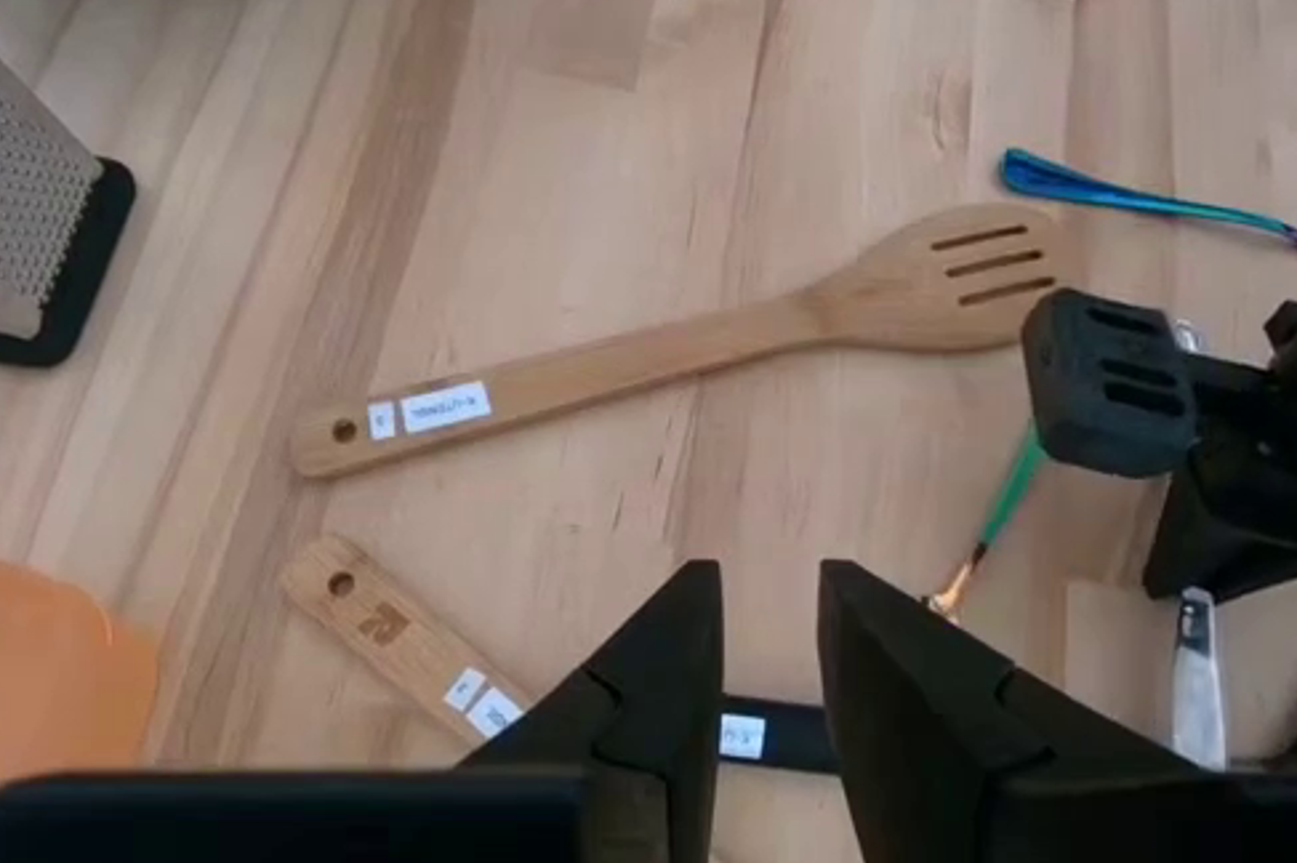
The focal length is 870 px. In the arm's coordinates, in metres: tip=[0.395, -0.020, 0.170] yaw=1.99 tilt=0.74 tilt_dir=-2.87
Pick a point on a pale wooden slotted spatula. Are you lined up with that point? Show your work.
Pale wooden slotted spatula: at (938, 291)
Going straight down, the gripper lands at: (656, 725)
Error right in the image ≈ 0.103 m
Error up in the image ≈ 0.155 m
Image right, in the arm's axes = (cos(yaw), sin(yaw)) = (cos(1.99), sin(1.99)) = (-0.407, 0.913)
Image up, in the arm's axes = (-sin(yaw), cos(yaw)) = (-0.913, -0.407)
Move = error right * image right + error up * image up = 0.103 * (-0.407, 0.913) + 0.155 * (-0.913, -0.407) = (-0.183, 0.031) m
Target = tip + move = (0.395, -0.020) + (-0.183, 0.031) = (0.212, 0.011) m
Length of the move = sqrt((-0.183)^2 + 0.031^2) = 0.186 m
Lined up (within 0.02 m)? 0.186 >= 0.02, so no
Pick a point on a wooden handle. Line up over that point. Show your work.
Wooden handle: at (406, 422)
Going straight down, the gripper lands at: (656, 725)
Error right in the image ≈ -0.084 m
Error up in the image ≈ 0.093 m
Image right, in the arm's axes = (cos(yaw), sin(yaw)) = (cos(1.99), sin(1.99)) = (-0.407, 0.913)
Image up, in the arm's axes = (-sin(yaw), cos(yaw)) = (-0.913, -0.407)
Move = error right * image right + error up * image up = -0.084 * (-0.407, 0.913) + 0.093 * (-0.913, -0.407) = (-0.051, -0.115) m
Target = tip + move = (0.395, -0.020) + (-0.051, -0.115) = (0.344, -0.135) m
Length of the move = sqrt((-0.051)^2 + (-0.115)^2) = 0.126 m
Lined up before moving (within 0.02 m)? 0.126 >= 0.02, so no
